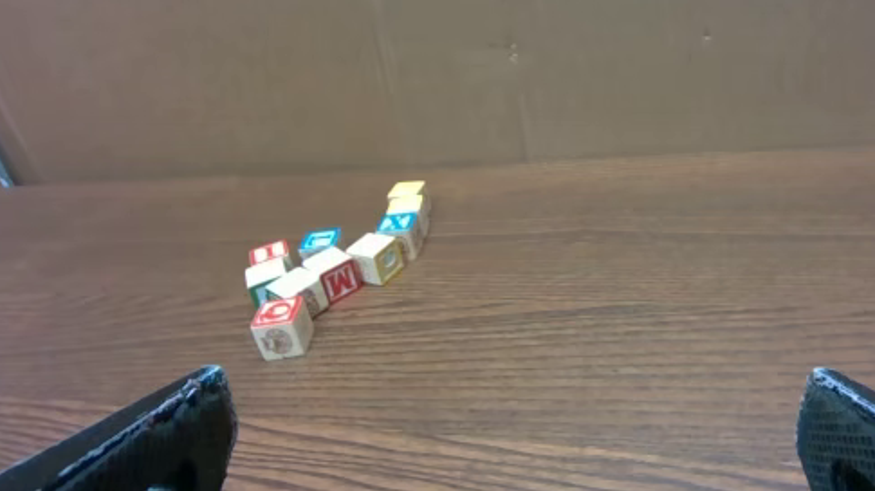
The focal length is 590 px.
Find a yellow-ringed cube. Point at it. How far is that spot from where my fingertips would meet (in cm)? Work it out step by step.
Where the fingertips would meet: pixel (511, 400), depth ≈ 9.5 cm
Yellow-ringed cube: pixel (298, 284), depth ≈ 43.5 cm
Ahead = object depth - fingertip depth = 43.5 - 9.5 = 34.0 cm
Right of the fingertips ≈ -15.9 cm
Down from the fingertips ≈ 3.9 cm
Distance = √(ahead² + right² + down²) = √(34.0² + (-15.9)² + 3.9²) = 37.7 cm
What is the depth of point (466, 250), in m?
0.50
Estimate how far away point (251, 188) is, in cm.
71.2
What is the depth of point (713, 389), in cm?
32.4
